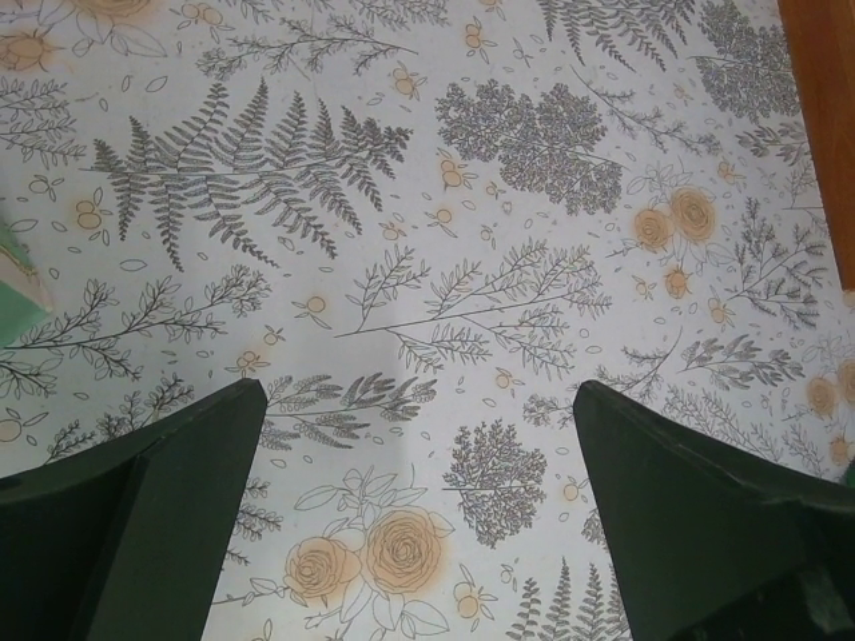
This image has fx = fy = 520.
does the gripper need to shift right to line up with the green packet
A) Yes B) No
B) No
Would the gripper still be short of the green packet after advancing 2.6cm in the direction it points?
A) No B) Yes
B) Yes
